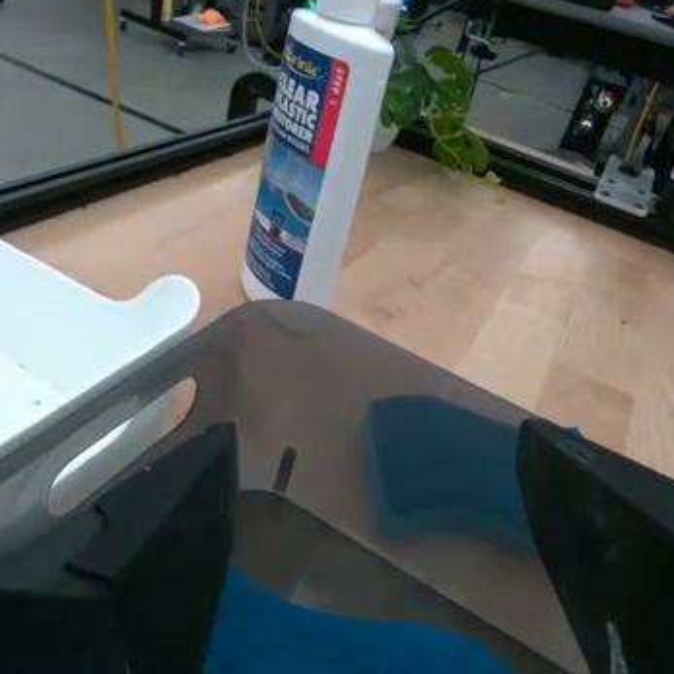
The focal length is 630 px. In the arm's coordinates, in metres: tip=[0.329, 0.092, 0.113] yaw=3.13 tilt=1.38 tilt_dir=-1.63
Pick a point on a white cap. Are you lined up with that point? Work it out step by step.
White cap: pixel (352, 10)
Going straight down, the gripper lands at: (295, 648)
Offset right in the picture ≈ -0.008 m (measured in the arm's xy plane; from this camera angle, the point appears right of the landing spot)
Offset up in the picture ≈ 0.215 m
Picture right, in the arm's axes = (cos(yaw), sin(yaw)) = (cos(3.13), sin(3.13)) = (-1.000, 0.012)
Picture up, in the arm's axes = (-sin(yaw), cos(yaw)) = (-0.012, -1.000)
Move = offset right · picture right + offset up · picture up = -0.008 · (-1.000, 0.012) + 0.215 · (-0.012, -1.000) = (0.005, -0.215) m
Goal = tip + move = (0.329, 0.092) + (0.005, -0.215) = (0.334, -0.123) m
Length of the move = √(0.005² + (-0.215)²) = 0.215 m
Lined up (within 0.02 m)? 0.215 ≥ 0.02, so no
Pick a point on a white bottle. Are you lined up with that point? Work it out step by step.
White bottle: pixel (338, 55)
Going straight down, the gripper lands at: (295, 648)
Offset right in the picture ≈ -0.010 m (measured in the arm's xy plane; from this camera angle, the point appears right of the landing spot)
Offset up in the picture ≈ 0.205 m
Picture right, in the arm's axes = (cos(yaw), sin(yaw)) = (cos(3.13), sin(3.13)) = (-1.000, 0.012)
Picture up, in the arm's axes = (-sin(yaw), cos(yaw)) = (-0.012, -1.000)
Move = offset right · picture right + offset up · picture up = -0.010 · (-1.000, 0.012) + 0.205 · (-0.012, -1.000) = (0.008, -0.205) m
Goal = tip + move = (0.329, 0.092) + (0.008, -0.205) = (0.337, -0.113) m
Length of the move = √(0.008² + (-0.205)²) = 0.205 m
Lined up (within 0.02 m)? 0.205 ≥ 0.02, so no
